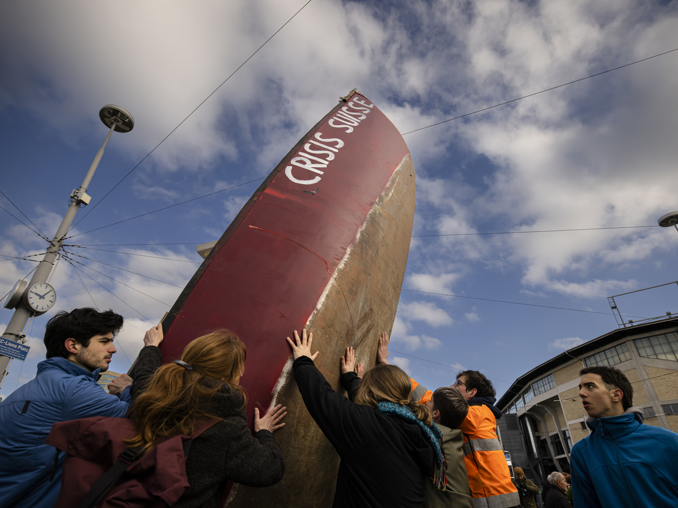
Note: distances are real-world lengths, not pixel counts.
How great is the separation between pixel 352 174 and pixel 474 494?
8.86 feet

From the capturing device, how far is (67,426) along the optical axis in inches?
52.9

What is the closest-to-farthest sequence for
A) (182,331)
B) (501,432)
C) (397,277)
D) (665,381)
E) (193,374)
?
(193,374) → (182,331) → (397,277) → (665,381) → (501,432)

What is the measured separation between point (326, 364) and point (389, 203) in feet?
5.95

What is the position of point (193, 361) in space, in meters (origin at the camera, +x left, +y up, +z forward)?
(0.61, -0.45, 1.58)

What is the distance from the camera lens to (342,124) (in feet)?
13.0

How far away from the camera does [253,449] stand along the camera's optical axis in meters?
1.50

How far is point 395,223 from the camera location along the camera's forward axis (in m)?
3.61

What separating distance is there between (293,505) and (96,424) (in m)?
1.23

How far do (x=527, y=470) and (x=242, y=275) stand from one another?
37986mm

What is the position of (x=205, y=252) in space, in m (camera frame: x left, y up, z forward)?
(1.17, 0.01, 3.30)

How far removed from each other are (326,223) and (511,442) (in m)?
39.6

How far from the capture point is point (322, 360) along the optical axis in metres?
2.36

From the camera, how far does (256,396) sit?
6.50 feet

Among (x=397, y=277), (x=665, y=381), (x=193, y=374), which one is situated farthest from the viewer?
(x=665, y=381)

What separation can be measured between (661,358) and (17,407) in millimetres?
30693

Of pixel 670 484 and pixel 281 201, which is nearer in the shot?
pixel 670 484

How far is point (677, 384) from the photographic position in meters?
21.3

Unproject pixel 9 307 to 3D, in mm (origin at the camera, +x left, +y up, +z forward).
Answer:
(6681, -1071, 7755)

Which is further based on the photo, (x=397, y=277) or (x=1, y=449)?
(x=397, y=277)

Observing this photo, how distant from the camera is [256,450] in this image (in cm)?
151

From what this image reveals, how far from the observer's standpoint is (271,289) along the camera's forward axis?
234 cm

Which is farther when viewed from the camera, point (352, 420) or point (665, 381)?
point (665, 381)
